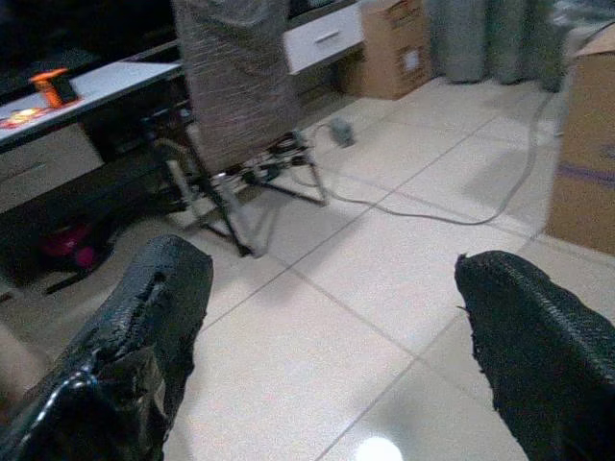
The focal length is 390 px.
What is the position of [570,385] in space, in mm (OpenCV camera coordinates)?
(42, 26, 63)

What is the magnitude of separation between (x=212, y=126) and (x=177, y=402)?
115.6 centimetres

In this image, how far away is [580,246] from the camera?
109.6 cm

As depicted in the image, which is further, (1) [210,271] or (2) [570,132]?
(2) [570,132]

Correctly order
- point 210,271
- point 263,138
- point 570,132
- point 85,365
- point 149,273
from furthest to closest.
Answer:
1. point 263,138
2. point 570,132
3. point 210,271
4. point 149,273
5. point 85,365

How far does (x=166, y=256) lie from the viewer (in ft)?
0.272

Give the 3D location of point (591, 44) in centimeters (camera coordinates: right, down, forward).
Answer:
(63.5, -40.9, 87.6)

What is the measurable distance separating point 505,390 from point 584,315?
25 millimetres

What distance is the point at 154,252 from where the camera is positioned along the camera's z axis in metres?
0.084

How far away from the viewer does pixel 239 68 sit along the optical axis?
109.6 centimetres

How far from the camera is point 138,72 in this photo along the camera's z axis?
1.139 m

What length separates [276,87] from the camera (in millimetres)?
1229

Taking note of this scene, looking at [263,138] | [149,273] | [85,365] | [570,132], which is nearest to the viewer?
[85,365]

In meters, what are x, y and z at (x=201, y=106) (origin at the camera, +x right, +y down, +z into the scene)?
(-0.300, -0.340, 1.100)

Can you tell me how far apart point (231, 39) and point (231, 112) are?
20.9cm

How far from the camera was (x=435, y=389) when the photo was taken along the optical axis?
0.900 meters

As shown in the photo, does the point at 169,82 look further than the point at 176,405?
Yes

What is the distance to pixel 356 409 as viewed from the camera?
91.5 cm

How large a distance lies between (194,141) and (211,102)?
0.154 metres

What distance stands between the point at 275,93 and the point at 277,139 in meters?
0.164

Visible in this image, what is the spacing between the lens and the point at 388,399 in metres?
0.914

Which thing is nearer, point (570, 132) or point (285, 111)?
point (570, 132)
